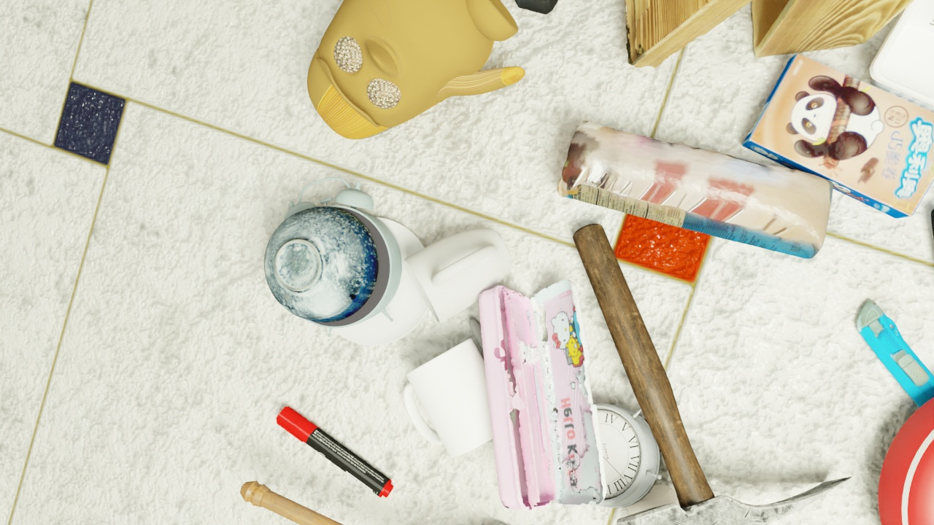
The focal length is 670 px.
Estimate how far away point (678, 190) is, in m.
0.564
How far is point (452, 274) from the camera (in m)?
0.600
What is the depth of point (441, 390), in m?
0.629
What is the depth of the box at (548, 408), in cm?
60.8
